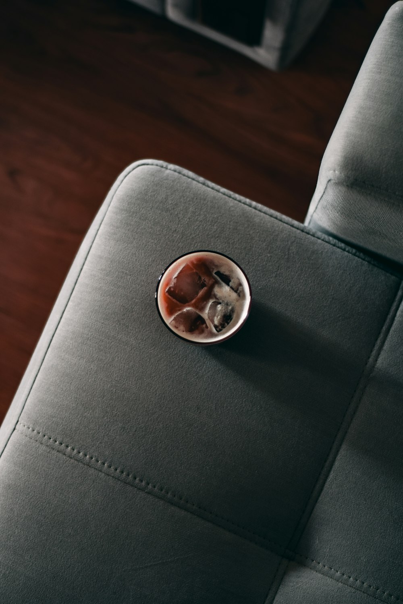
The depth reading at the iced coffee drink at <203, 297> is 22 inches.
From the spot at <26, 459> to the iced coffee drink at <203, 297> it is 9 inches.
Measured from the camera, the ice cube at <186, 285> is 22 inches away.
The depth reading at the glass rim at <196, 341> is 22 inches.
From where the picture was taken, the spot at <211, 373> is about 23 inches away.
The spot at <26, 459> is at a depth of 22 inches.
